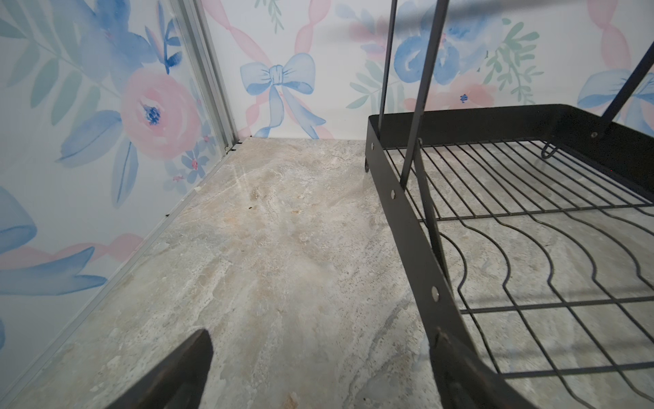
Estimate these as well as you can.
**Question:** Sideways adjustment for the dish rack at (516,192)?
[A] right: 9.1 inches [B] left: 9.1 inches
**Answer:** A

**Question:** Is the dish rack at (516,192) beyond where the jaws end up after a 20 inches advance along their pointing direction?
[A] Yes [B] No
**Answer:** B

